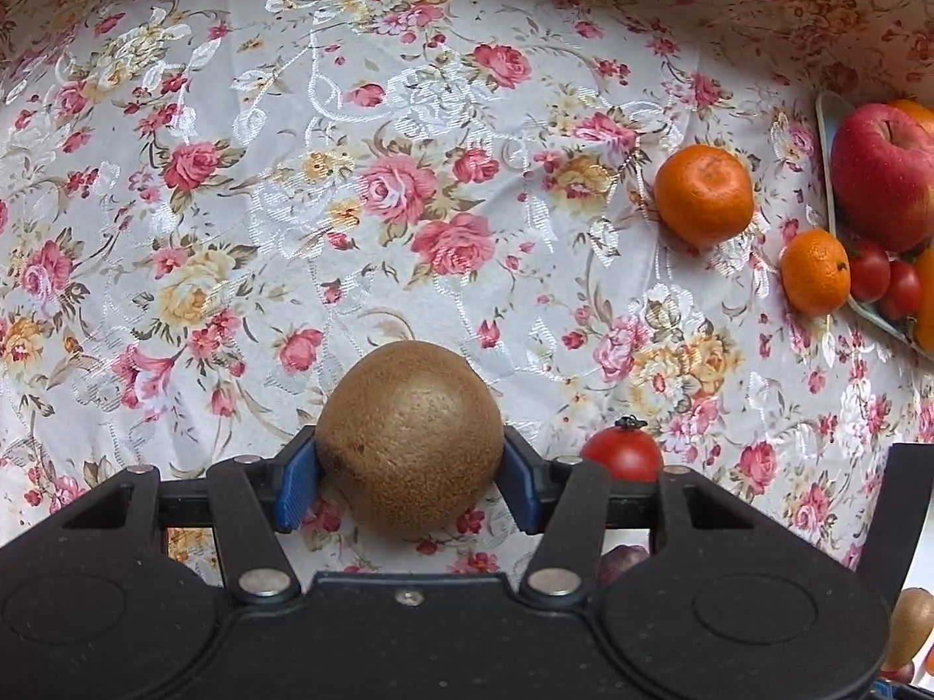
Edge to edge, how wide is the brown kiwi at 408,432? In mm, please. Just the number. 50
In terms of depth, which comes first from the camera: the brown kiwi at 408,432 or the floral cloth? brown kiwi
